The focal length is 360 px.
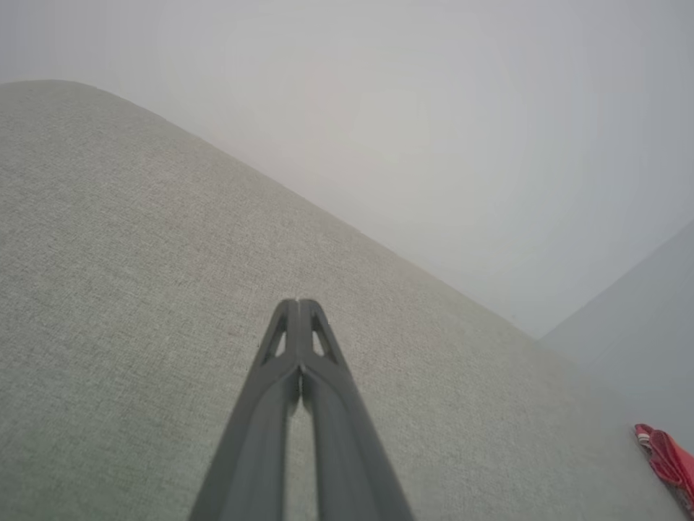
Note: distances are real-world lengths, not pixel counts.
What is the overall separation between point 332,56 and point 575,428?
1.906 feet

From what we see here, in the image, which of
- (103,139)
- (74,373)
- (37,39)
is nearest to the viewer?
(74,373)

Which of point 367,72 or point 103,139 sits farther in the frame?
point 367,72

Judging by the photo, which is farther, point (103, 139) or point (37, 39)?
point (37, 39)

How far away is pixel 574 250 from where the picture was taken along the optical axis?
2.523ft

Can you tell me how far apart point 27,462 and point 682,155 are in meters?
0.94

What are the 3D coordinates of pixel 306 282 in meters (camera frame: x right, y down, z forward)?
(-0.036, 0.020, 0.317)

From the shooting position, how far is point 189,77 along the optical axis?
1.818 feet

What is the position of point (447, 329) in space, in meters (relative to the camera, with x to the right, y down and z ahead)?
(0.105, 0.073, 0.389)

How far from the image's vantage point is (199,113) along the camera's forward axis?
1.918ft

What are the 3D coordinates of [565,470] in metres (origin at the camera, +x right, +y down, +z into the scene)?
(0.191, 0.184, 0.328)

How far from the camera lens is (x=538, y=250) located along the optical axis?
76.6 centimetres

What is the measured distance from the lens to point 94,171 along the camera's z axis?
0.883 feet

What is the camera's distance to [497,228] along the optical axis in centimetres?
73.3

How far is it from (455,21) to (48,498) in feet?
2.18

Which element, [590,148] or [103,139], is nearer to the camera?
[103,139]

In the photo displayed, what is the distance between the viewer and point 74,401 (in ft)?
0.51

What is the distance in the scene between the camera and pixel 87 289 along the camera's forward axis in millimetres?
193

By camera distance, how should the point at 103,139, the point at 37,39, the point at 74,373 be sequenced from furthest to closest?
1. the point at 37,39
2. the point at 103,139
3. the point at 74,373

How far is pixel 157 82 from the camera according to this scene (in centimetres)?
55.5

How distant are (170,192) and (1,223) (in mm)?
134

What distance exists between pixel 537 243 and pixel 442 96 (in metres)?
0.36

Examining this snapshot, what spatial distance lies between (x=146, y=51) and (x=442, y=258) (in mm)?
672
